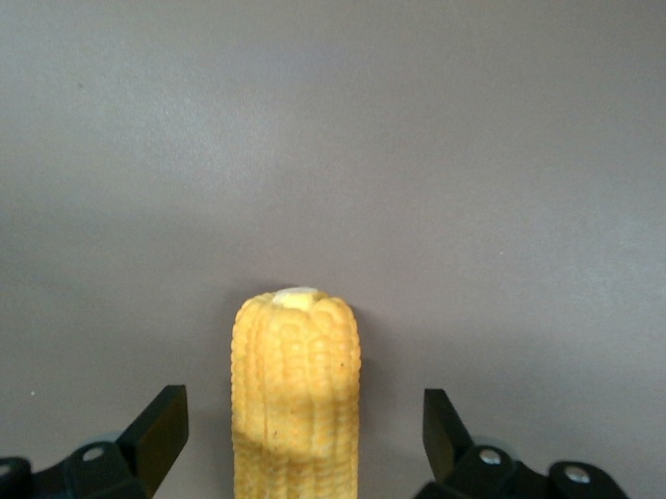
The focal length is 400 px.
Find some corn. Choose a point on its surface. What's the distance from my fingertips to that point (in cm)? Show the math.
Where the fingertips would meet: at (309, 397), depth ≈ 16.4 cm
Corn: at (295, 342), depth ≈ 14.4 cm
Forward = object depth - fingertip depth = 14.4 - 16.4 = -2.0 cm
Right of the fingertips ≈ -0.4 cm
Down from the fingertips ≈ -2.7 cm
Distance = √(forward² + right² + down²) = √((-2.0)² + (-0.4)² + (-2.7)²) = 3.4 cm
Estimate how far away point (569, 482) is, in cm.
9.3
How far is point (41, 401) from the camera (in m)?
0.19
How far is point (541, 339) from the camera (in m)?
0.18
